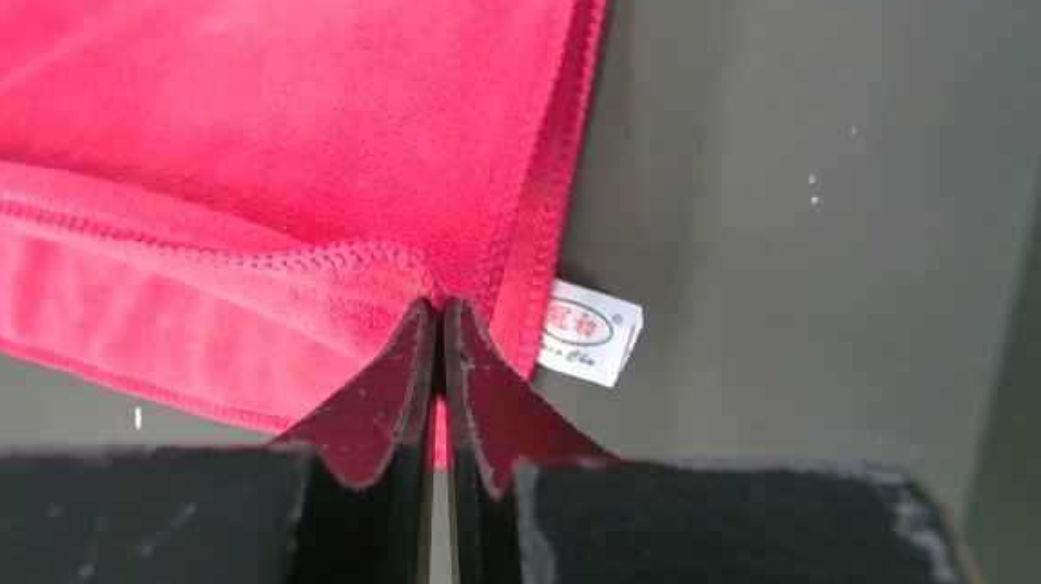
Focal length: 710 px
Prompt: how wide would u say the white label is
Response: 25 mm

